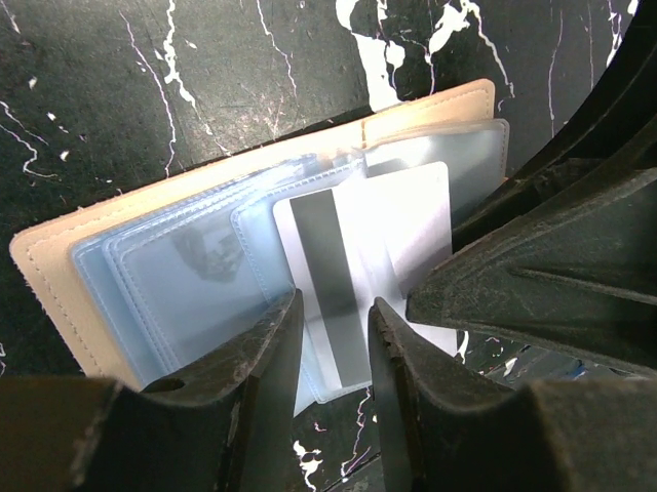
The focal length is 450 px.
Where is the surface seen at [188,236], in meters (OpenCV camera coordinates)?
(-0.039, -0.003, 0.124)

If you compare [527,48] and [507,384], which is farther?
[507,384]

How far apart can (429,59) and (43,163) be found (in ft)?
0.394

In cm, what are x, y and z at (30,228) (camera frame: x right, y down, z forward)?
(-7.3, -0.4, 11.0)

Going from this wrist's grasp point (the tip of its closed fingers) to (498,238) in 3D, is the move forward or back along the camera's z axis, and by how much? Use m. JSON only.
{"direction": "back", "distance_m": 0.021}

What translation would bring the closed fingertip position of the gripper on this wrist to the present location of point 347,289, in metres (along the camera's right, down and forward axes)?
(0.006, -0.004, 0.001)

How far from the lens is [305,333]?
154mm

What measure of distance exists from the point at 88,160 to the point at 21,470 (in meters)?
0.097

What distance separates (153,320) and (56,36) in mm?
74

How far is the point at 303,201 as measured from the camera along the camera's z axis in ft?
0.442

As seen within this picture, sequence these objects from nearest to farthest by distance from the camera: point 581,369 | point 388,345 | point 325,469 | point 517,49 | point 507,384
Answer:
point 388,345, point 517,49, point 325,469, point 507,384, point 581,369

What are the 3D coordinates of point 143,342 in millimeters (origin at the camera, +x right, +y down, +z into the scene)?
(-54, 28, 130)

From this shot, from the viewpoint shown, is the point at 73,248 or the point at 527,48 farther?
the point at 527,48

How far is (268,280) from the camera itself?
5.49 inches

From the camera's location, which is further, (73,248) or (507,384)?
(507,384)

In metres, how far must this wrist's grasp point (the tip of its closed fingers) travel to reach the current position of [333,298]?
0.002

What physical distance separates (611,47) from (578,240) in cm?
13.2

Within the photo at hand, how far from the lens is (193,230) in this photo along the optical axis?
12.5 cm

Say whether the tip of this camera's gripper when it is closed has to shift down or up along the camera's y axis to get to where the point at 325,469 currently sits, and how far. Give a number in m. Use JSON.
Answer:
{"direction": "down", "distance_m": 0.088}

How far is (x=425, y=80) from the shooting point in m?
0.153

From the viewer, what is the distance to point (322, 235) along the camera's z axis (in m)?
0.140

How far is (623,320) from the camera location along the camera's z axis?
5.15 inches

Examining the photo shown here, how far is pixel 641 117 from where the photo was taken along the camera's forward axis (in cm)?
12.6

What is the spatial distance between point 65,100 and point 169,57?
0.087 feet

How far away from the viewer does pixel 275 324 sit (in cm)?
11.1

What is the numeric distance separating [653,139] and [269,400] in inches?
4.32

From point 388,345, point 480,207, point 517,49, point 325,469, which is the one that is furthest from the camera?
point 325,469
